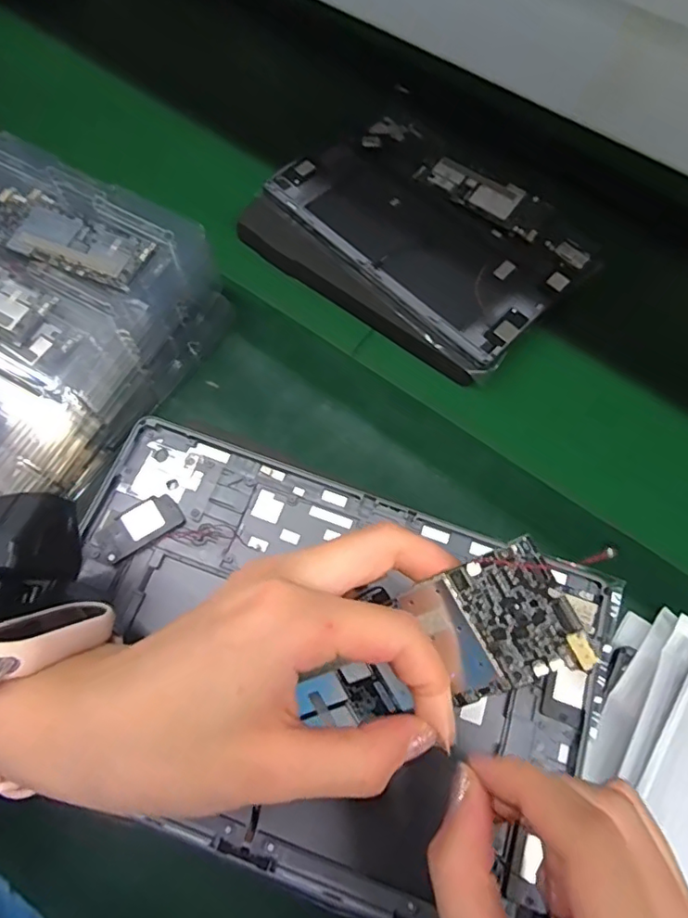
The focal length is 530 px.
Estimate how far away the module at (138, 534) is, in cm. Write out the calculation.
Edges: (91, 555), (177, 504)
True size ≈ 4.8 cm
Apparent size = √((177 − 91)² + (555 − 504)²) = 100 px
Distance from the camera = focal length × true size / apparent size = 530 × 4.8 / 100 = 25.4 cm
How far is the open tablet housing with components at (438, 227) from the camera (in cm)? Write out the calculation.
Edges: (292, 160), (540, 317)
True size ≈ 25.7 cm
Apparent size = √((540 − 292)² + (317 − 160)²) = 294 px
Distance from the camera = focal length × true size / apparent size = 530 × 25.7 / 294 = 46.3 cm
